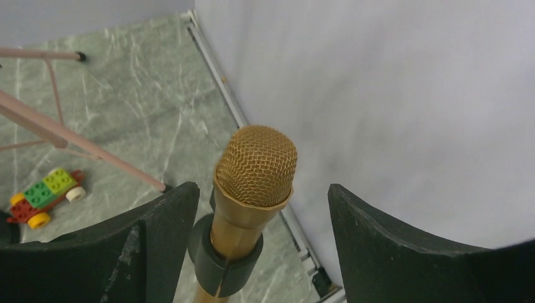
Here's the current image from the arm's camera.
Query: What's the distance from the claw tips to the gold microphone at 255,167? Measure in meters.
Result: 0.012 meters.
